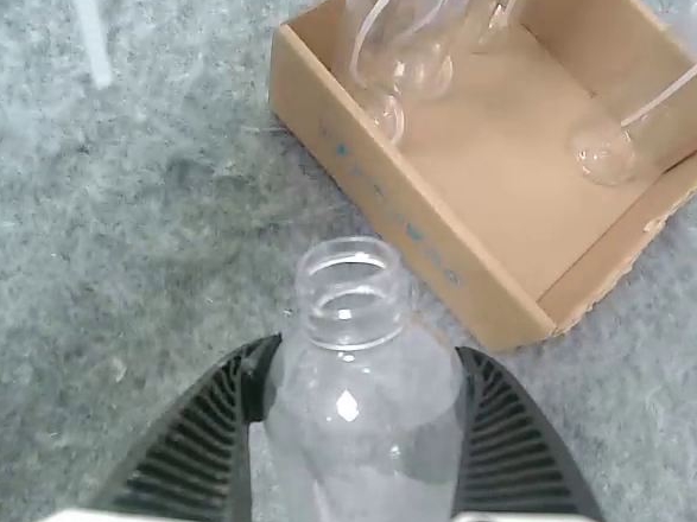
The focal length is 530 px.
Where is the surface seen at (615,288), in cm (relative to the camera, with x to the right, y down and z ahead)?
(13.4, 1.4, 26.4)

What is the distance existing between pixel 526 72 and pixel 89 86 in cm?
22.3

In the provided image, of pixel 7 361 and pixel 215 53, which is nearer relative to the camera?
pixel 7 361

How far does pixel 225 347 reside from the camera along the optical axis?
22.1 centimetres

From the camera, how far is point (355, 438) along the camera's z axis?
0.359ft

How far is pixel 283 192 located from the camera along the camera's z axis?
247mm

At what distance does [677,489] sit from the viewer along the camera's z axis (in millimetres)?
235

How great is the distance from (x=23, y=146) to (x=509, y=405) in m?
0.228

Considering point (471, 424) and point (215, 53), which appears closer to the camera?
point (471, 424)

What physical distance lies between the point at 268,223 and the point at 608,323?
17.0cm

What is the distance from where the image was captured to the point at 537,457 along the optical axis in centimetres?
9.0

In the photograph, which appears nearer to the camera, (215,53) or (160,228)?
(160,228)

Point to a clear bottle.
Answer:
(355, 341)

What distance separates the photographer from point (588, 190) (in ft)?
0.909

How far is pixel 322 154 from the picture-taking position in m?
0.240

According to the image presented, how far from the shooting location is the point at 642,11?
0.244m

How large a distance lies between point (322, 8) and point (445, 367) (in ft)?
0.547

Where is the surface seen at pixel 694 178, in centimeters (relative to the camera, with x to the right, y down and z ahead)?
(15.5, -3.7, 23.6)
